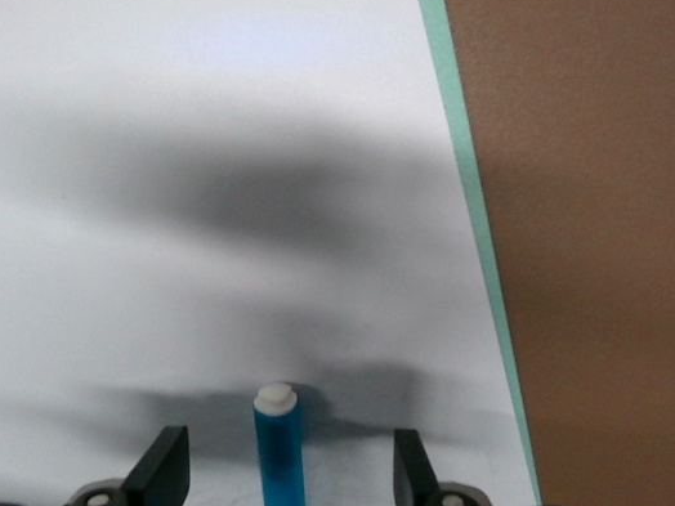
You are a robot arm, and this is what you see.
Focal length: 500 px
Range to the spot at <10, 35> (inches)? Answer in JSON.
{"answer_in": 5.9}

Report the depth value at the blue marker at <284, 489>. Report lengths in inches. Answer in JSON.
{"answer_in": 6.9}

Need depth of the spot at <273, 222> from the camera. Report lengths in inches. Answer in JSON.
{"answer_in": 6.5}

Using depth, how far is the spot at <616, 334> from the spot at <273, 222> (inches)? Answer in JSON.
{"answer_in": 5.2}

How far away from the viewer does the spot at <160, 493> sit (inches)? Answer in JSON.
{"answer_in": 5.0}

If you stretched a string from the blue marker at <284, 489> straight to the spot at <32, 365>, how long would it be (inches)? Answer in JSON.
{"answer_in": 4.0}

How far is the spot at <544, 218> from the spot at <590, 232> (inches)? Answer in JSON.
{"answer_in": 0.7}

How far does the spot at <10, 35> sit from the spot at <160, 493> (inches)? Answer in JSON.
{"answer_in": 5.5}

